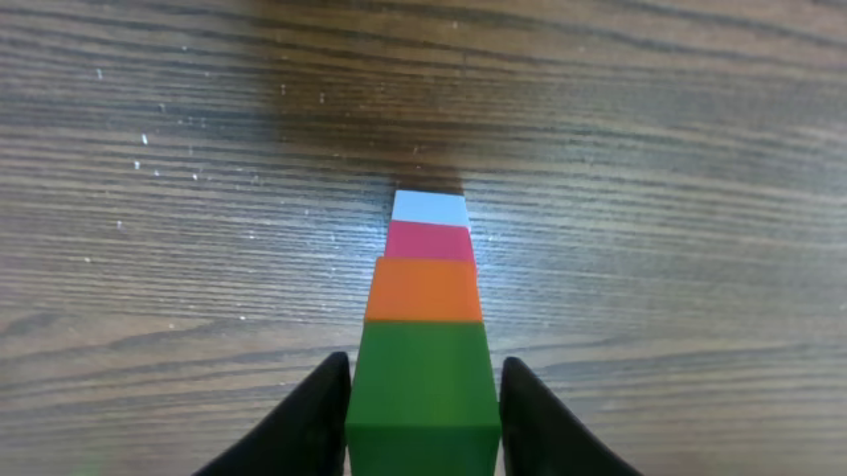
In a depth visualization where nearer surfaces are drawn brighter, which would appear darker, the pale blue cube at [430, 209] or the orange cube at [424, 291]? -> The pale blue cube
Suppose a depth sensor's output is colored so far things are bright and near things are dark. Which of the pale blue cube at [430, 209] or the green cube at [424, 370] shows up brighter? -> The pale blue cube
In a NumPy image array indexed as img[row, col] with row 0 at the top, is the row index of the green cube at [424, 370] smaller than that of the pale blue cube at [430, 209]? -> No
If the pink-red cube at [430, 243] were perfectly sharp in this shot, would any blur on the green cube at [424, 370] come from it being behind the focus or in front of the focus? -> In front of the focus
